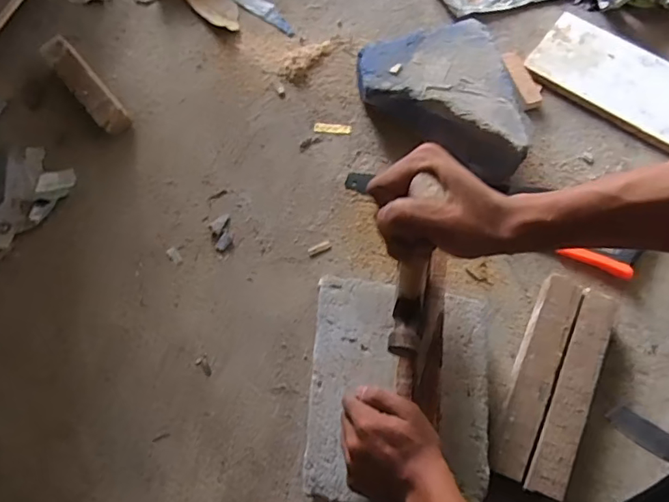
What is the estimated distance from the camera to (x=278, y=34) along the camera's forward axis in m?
0.835

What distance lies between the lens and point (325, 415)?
551 mm

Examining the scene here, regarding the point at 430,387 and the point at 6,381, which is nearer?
the point at 430,387

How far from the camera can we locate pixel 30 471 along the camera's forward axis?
23.96 inches

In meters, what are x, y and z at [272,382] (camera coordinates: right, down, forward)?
(-0.080, 0.169, 0.636)

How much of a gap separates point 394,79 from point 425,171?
41.7 centimetres

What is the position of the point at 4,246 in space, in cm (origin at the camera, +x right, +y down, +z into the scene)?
(-47.4, -0.6, 71.1)

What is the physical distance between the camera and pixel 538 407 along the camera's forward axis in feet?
1.882

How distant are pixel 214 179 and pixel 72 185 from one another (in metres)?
0.211

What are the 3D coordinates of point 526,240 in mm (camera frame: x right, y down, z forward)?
(131, -7, 339)

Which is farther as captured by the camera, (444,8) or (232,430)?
(444,8)

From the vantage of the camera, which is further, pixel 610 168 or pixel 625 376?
pixel 610 168

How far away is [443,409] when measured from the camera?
55.2 centimetres

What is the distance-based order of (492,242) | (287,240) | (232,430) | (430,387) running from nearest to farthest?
(492,242) → (430,387) → (232,430) → (287,240)

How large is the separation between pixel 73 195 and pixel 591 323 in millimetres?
733

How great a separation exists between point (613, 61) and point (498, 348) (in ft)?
1.626

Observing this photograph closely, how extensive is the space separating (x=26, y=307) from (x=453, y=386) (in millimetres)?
577

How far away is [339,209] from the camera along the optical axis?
717mm

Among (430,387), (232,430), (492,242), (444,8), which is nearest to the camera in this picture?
(492,242)

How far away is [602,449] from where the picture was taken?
0.598m

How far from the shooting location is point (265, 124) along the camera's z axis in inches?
30.50

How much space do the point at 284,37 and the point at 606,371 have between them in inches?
27.51

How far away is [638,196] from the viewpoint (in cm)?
31.1
